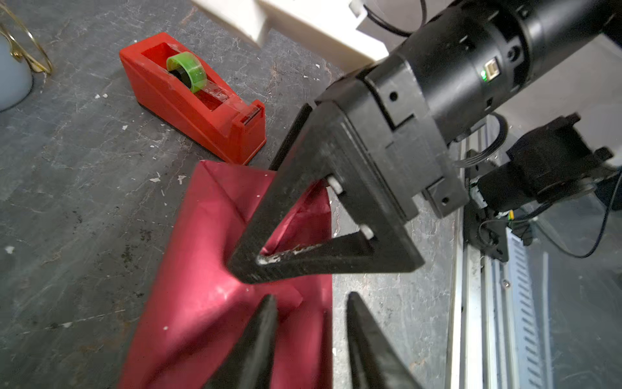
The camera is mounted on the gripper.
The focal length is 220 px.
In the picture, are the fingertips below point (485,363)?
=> no
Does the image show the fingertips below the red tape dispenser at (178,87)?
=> yes
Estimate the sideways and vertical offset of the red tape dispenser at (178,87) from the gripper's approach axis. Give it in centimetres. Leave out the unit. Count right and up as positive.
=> [-13.2, 7.2]
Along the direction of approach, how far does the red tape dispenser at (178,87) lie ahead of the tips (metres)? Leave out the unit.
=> 0.179
